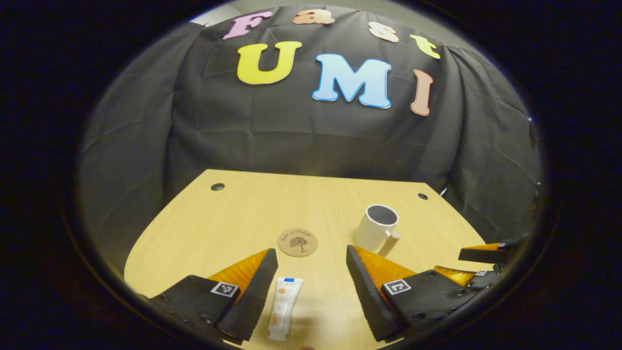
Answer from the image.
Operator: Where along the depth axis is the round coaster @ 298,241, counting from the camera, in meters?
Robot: 0.337 m
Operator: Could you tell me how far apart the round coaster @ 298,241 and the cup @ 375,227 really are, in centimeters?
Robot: 17.9 cm
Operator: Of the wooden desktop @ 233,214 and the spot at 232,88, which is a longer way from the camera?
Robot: The spot at 232,88
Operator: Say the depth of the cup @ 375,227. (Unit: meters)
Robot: 0.293 m
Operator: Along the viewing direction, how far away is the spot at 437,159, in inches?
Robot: 30.4 in
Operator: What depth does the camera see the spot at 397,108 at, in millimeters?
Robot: 664 mm
